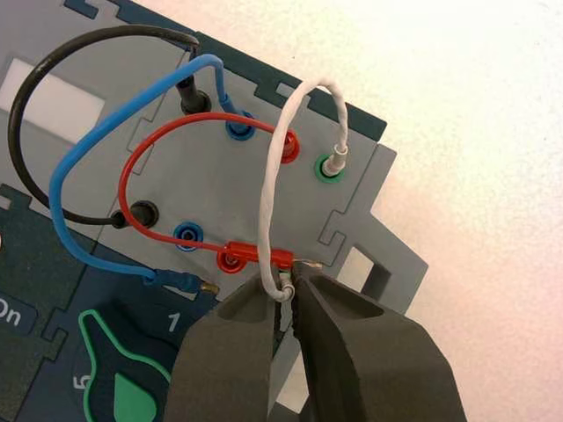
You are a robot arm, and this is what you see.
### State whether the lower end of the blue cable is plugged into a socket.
No, it's unplugged.

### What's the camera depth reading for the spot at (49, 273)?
It's about 17.4 cm away.

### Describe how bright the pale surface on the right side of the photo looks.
It is brightly lit and looks nearly white with a slight pinkish tint.

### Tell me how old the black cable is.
The photo can't show how old the black cable is.

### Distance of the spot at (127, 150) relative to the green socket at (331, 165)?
The distance is about 9.5 cm.

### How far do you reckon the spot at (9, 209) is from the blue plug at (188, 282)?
roughly 9.8 cm

